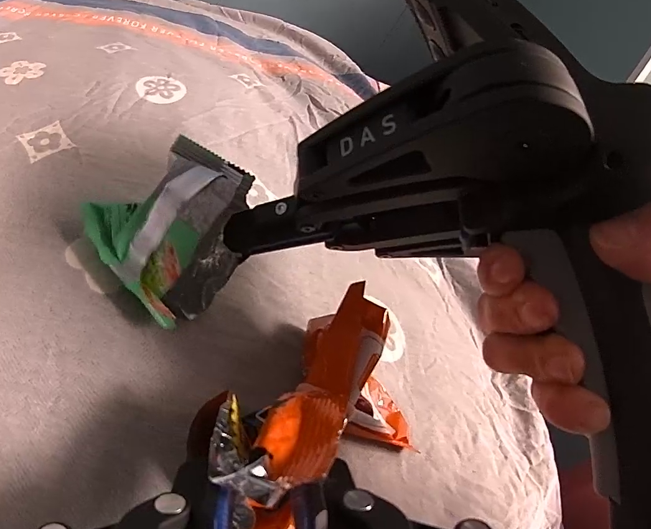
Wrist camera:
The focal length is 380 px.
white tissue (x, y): Not in this picture
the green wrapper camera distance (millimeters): 145
